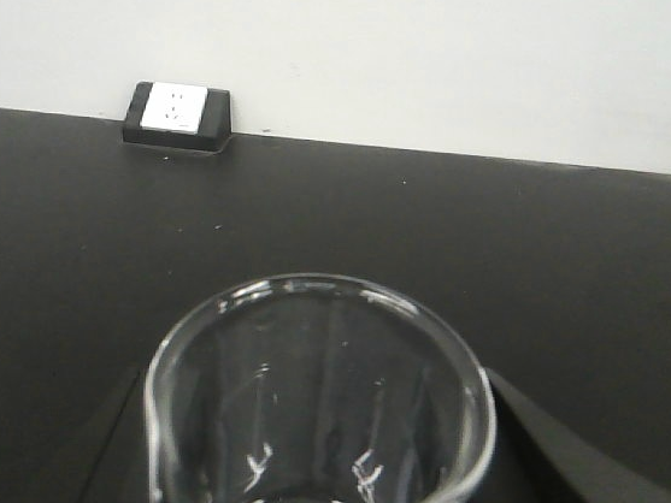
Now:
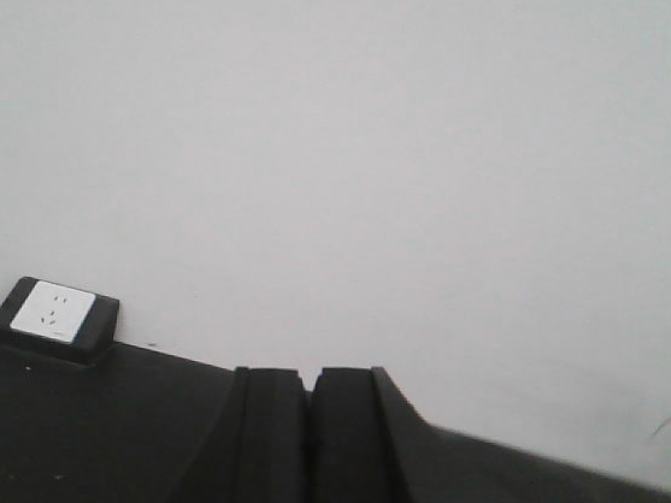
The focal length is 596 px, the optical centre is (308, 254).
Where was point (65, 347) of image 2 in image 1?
[192, 137]
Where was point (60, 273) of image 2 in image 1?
[171, 74]
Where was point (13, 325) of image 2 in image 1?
[143, 124]
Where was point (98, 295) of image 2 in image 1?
[209, 88]
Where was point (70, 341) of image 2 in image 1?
[195, 131]
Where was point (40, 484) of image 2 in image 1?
[204, 233]
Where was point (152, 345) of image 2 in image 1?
[267, 131]
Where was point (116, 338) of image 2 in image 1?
[233, 129]
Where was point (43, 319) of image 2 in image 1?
[167, 115]
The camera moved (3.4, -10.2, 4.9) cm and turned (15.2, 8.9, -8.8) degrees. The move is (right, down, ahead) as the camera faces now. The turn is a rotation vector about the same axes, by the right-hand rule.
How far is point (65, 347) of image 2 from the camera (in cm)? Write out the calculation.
Match in image 1: (192, 137)
Lens distortion: small
Corrected for the turn = (192, 137) rotated by (-15.2, -8.9, 8.8) degrees = (103, 271)
Disparity in y = 271 - 347 = -76 px
Pixels from centre = 271 - 254 = 17 px
Depth = (focal length * move down - pixels from centre * move ahead) / disparity = (596 * (-10.2) - 17 * 4.9) / (-76) = (-6079.2 - 83.3) / (-76) = -6162.5 / (-76) = 81.1 cm
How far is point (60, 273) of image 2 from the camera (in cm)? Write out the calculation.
Match in image 1: (171, 74)
Lens distortion: small
Corrected for the turn = (171, 74) rotated by (-15.2, -8.9, 8.8) degrees = (96, 207)
Disparity in y = 207 - 273 = -66 px
Pixels from centre = 207 - 254 = -47 px
Depth = (focal length * move down - pixels from centre * move ahead) / disparity = (596 * (-10.2) - (-47) * 4.9) / (-66) = (-6079.2 - (-230.3)) / (-66) = -5848.9 / (-66) = 88.6 cm
